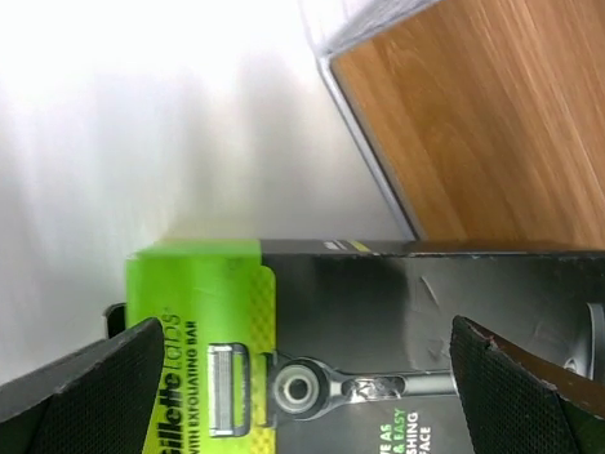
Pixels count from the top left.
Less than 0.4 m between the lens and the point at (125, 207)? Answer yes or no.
Yes

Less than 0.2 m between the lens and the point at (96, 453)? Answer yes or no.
Yes

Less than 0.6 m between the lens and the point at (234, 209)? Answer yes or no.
Yes

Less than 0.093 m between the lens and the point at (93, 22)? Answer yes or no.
No

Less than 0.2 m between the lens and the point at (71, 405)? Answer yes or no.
Yes

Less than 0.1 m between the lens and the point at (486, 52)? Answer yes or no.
No

